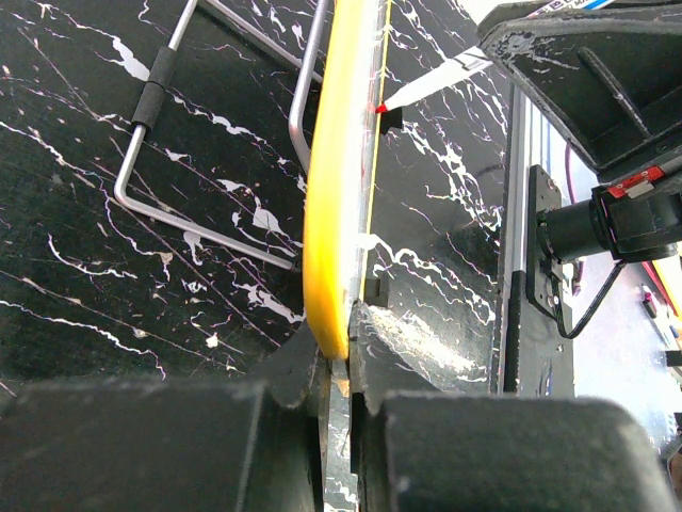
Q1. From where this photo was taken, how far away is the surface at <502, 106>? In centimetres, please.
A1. 53.1

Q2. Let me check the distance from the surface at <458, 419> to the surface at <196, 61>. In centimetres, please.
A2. 26.9

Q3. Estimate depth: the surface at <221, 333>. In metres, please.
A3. 0.221

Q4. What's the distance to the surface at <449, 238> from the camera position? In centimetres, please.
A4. 38.2

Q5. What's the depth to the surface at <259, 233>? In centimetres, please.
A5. 25.1

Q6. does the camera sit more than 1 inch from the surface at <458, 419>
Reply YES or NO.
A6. YES

